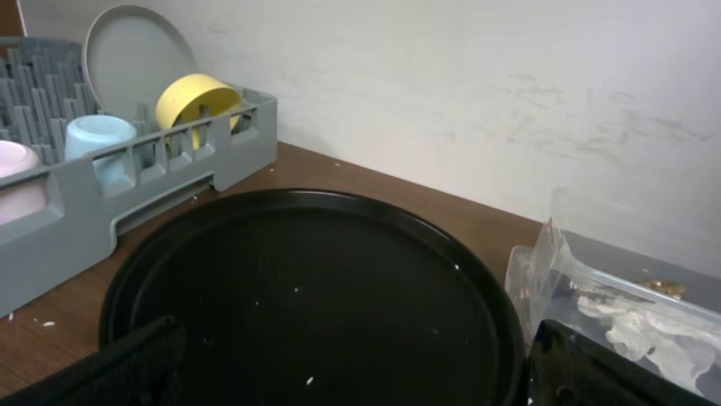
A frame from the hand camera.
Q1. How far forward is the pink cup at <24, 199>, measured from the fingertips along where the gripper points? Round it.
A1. 7 inches or so.

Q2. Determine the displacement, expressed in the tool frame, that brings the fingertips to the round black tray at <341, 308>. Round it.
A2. Move 1 inch left, 6 inches down and 8 inches forward.

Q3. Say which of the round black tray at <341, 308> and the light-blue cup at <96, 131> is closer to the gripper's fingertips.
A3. Go with the round black tray.

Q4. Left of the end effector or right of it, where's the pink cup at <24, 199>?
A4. left

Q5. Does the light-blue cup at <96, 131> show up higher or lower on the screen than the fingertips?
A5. In the frame, the light-blue cup at <96, 131> appears higher than the fingertips.

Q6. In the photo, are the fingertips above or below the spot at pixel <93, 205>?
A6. In the photo, the fingertips are below the spot at pixel <93, 205>.

